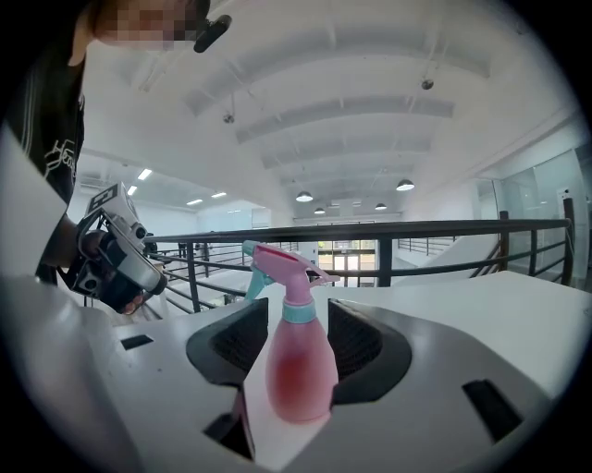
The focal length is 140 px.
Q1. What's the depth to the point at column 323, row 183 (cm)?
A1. approx. 372 cm

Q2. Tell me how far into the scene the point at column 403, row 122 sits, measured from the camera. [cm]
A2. approx. 159 cm

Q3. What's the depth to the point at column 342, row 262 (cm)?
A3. approx. 473 cm

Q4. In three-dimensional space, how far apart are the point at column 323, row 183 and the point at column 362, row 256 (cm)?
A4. approx. 273 cm

